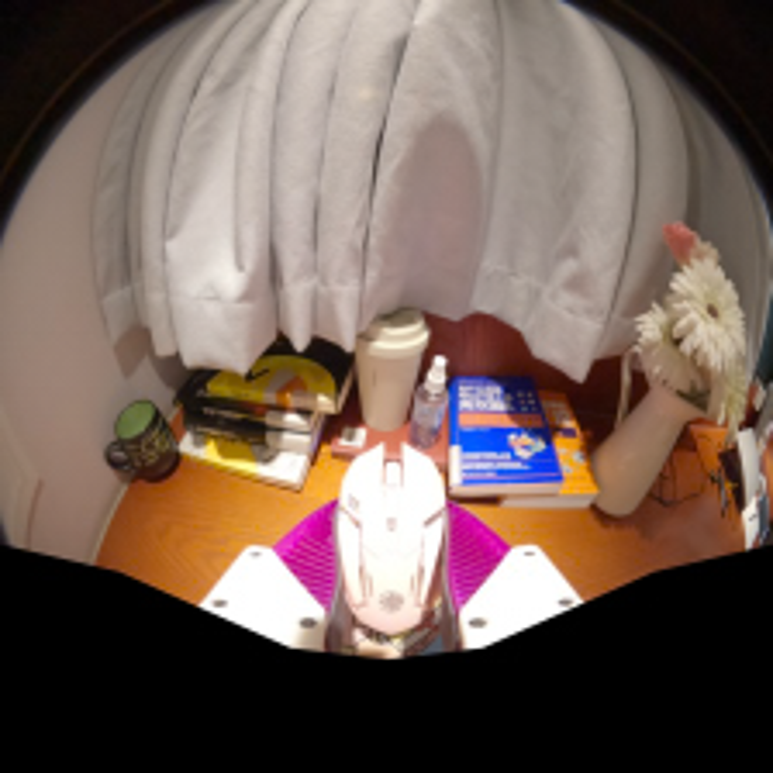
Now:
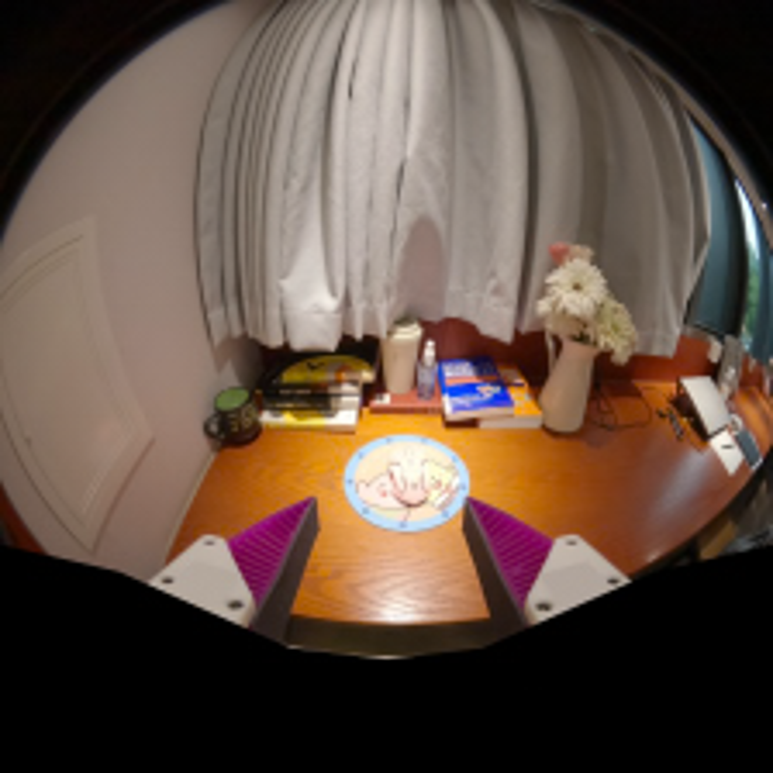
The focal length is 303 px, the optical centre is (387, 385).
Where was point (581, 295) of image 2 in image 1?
[721, 329]
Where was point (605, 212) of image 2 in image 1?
[700, 204]
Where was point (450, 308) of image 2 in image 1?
[481, 299]
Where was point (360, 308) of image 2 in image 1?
[302, 290]
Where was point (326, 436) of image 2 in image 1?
[260, 488]
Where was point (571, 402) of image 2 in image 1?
[640, 478]
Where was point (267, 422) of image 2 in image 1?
[186, 453]
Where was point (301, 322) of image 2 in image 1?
[189, 317]
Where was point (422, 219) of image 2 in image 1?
[443, 122]
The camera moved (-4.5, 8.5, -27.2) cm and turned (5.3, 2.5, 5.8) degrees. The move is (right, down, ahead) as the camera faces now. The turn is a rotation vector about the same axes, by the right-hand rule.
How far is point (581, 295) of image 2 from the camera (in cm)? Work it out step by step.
Same point in image 1: (721, 329)
Lens distortion: too large to triangulate
Depth ≈ 40.8 cm
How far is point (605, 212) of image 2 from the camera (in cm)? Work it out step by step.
Same point in image 1: (700, 204)
Lens distortion: too large to triangulate
Depth ≈ 49.8 cm
